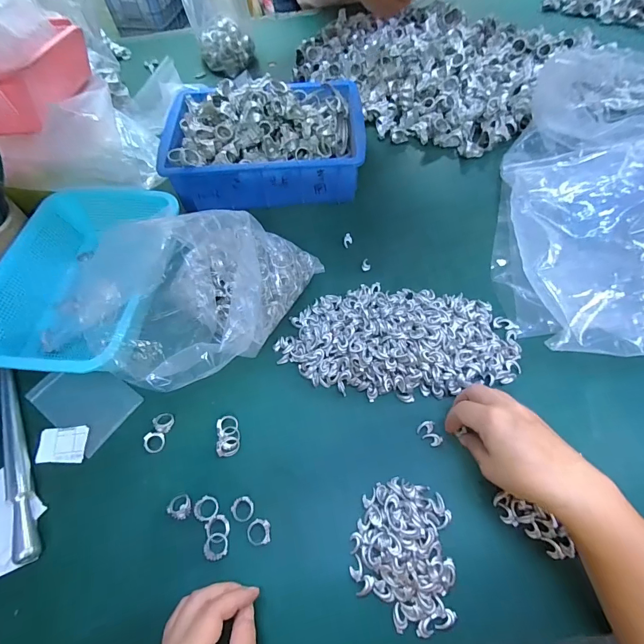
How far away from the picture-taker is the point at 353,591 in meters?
0.334

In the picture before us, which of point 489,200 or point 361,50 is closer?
point 489,200

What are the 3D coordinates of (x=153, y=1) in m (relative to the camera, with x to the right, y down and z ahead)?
(-0.959, -1.822, 2.116)

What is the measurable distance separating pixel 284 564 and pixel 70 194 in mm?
549

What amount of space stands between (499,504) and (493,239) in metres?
0.353

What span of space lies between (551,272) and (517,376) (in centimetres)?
13.6

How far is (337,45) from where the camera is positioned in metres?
0.779

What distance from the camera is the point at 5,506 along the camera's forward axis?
37.0 centimetres

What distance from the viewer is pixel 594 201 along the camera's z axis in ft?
1.550

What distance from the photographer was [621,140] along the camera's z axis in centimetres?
51.2

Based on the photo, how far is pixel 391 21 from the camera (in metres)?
0.810

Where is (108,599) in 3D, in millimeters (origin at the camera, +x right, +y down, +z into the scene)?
(-196, 255, 341)

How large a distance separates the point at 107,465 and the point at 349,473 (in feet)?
0.860

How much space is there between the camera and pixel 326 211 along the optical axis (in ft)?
1.941

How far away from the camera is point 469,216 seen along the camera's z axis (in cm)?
56.6

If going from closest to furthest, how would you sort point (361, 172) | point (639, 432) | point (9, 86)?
point (639, 432) → point (9, 86) → point (361, 172)

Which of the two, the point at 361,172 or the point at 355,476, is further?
the point at 361,172

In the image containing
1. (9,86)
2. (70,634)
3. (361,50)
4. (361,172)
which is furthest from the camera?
(361,50)

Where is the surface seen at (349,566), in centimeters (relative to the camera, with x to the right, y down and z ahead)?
(2.5, 22.5, 34.2)

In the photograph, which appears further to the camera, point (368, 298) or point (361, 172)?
point (361, 172)

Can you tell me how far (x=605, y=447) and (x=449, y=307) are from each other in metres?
0.214

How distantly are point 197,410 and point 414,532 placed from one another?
256 mm

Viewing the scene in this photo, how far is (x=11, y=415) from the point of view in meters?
0.427
